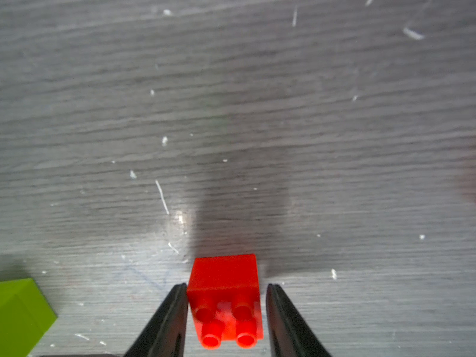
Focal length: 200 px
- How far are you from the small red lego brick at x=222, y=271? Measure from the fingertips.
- 15mm
